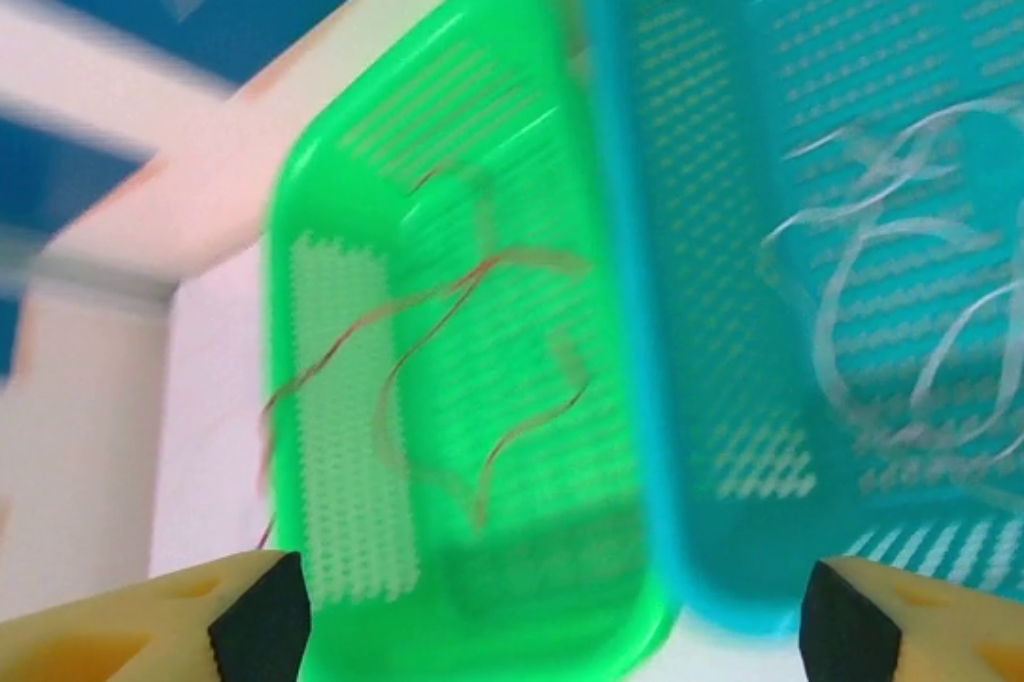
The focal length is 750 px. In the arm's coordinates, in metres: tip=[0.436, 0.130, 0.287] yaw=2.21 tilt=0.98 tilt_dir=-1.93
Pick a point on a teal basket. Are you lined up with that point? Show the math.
Teal basket: at (771, 6)
Going straight down, the gripper lands at: (970, 567)
Gap right in the image ≈ -0.051 m
Gap up in the image ≈ 0.285 m
Image right, in the arm's axes = (cos(yaw), sin(yaw)) = (cos(2.21), sin(2.21)) = (-0.597, 0.803)
Image up, in the arm's axes = (-sin(yaw), cos(yaw)) = (-0.803, -0.597)
Move = gap right * image right + gap up * image up = -0.051 * (-0.597, 0.803) + 0.285 * (-0.803, -0.597) = (-0.198, -0.211) m
New position = tip + move = (0.436, 0.130) + (-0.198, -0.211) = (0.238, -0.081) m
Distance to move = sqrt((-0.198)^2 + (-0.211)^2) = 0.289 m
Lined up (within 0.02 m)? 0.289 >= 0.02, so no
